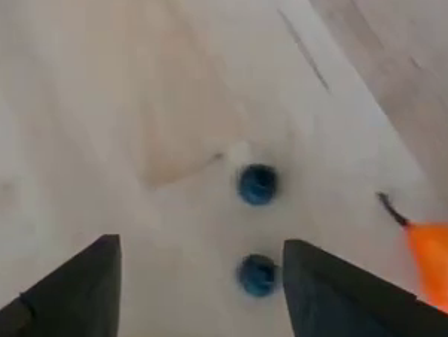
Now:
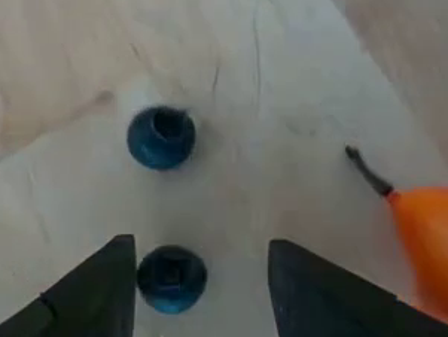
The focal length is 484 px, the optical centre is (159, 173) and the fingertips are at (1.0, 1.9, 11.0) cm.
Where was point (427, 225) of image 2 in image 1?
[427, 246]
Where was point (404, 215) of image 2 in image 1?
[415, 239]
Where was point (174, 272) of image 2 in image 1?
[262, 271]
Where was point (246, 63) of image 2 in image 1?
[312, 136]
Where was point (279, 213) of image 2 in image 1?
[331, 235]
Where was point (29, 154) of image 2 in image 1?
[166, 191]
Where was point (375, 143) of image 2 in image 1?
[397, 190]
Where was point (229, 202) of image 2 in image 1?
[299, 226]
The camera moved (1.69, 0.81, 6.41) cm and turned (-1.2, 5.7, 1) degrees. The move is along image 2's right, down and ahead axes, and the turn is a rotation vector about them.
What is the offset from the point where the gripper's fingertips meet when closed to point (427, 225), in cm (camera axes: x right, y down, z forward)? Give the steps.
In image 1: (427, 246)
Lens distortion: small
Without the rotation = (427, 246) rotated by (1.2, -5.7, -1) degrees = (368, 228)
Parallax in x = 368 - 427 = -59 px
Pixels from centre = 368 - 159 = 209 px
Depth = (focal length * move right - pixels from centre * move ahead) / parallax = (484 * 1.69 - 209 * 6.41) / (-59) = (817.96 - 1339.69) / (-59) = -521.73 / (-59) = 8.8 cm
Right of the camera = (x - centre x) * depth / focal length = (427 - 159) * 8.8 / 484 = 4.9 cm
Down from the camera = (y - centre y) * depth / focal length = (225 - 173) * 8.8 / 484 = 0.9 cm
From the fingertips = (right, down, depth) - fingertips = (4.9, 0.9, 8.8) - (1.0, 1.9, 11.0) = (3.9, -1.0, -2.2) cm
Would closing now pinch that exact spot? maybe
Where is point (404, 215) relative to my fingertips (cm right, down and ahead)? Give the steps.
In image 1: (415, 239)
Lens distortion: small
Without the rotation = (415, 239) rotated by (1.2, -5.7, -1) degrees = (357, 222)
Parallax in x = 357 - 404 = -47 px
Pixels from centre = 357 - 159 = 198 px
Depth = (focal length * move right - pixels from centre * move ahead) / parallax = (484 * 1.69 - 198 * 6.41) / (-47) = (817.96 - 1269.18) / (-47) = -451.22 / (-47) = 9.6 cm
Right of the camera = (x - centre x) * depth / focal length = (404 - 159) * 9.6 / 484 = 4.9 cm
Down from the camera = (y - centre y) * depth / focal length = (215 - 173) * 9.6 / 484 = 0.8 cm
From the fingertips = (right, down, depth) - fingertips = (4.9, 0.8, 9.6) - (1.0, 1.9, 11.0) = (3.9, -1.1, -1.4) cm
Would closing now pinch that exact spot? maybe
